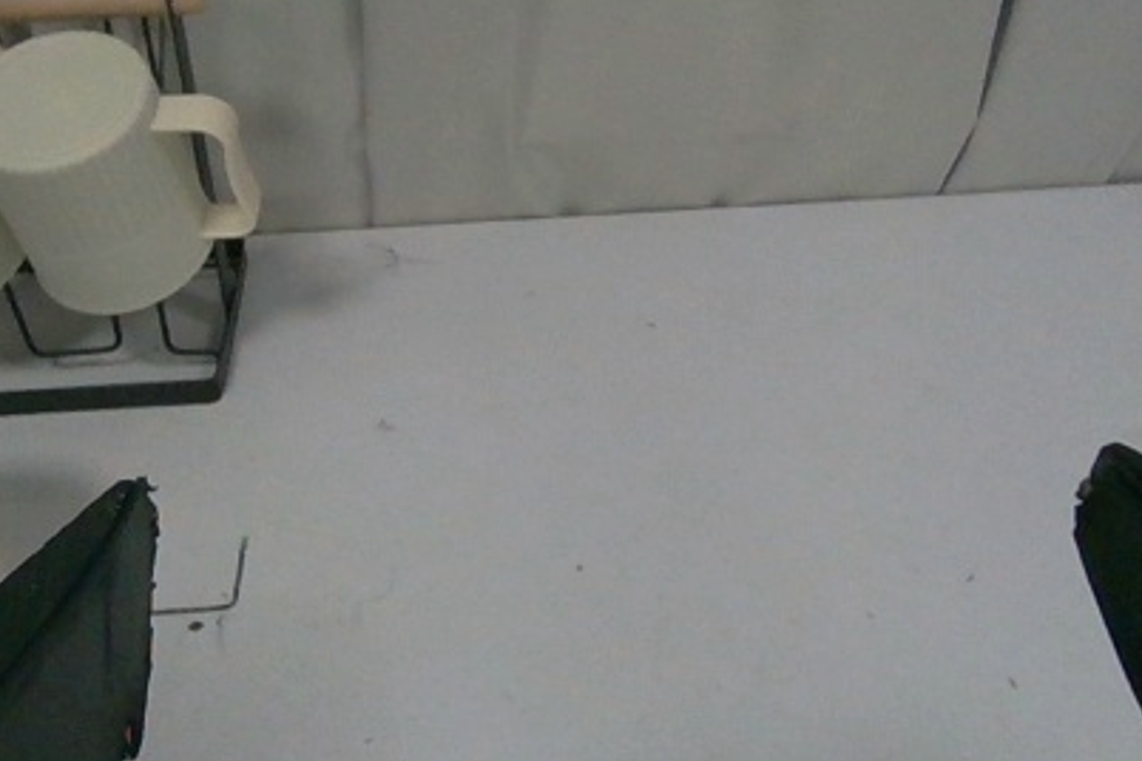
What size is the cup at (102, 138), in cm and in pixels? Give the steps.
Actual size ~ 11.5 cm
Edges: (43, 37), (186, 280)
Apparent size = sqrt((186 - 43)**2 + (280 - 37)**2) = 282 px
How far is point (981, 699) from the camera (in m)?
0.377
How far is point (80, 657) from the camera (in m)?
0.083
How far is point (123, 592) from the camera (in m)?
0.091
